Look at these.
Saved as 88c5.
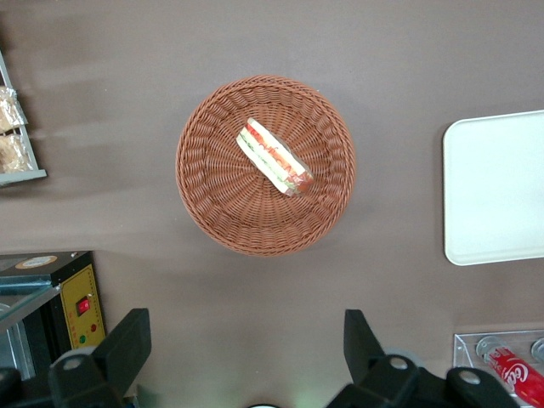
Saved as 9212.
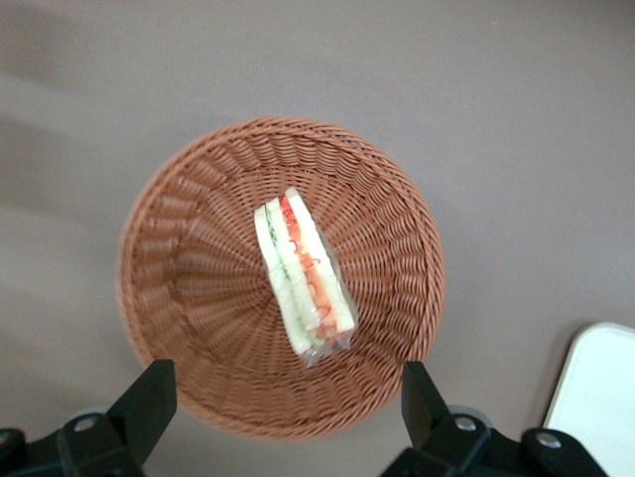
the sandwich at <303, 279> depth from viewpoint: 29.2 cm
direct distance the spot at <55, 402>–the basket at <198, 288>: 20.1 cm
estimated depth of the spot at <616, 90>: 38.6 cm
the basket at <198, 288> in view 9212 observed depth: 38.5 cm
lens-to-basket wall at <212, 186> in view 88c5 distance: 58.7 cm
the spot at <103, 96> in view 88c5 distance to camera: 56.8 cm
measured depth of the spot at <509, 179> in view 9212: 39.2 cm
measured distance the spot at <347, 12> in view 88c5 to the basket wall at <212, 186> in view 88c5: 36.5 cm
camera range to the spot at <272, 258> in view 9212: 31.7 cm
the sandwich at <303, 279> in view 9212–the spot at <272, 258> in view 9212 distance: 3.9 cm
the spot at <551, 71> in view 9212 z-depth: 38.3 cm
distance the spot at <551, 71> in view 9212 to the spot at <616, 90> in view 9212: 7.0 cm
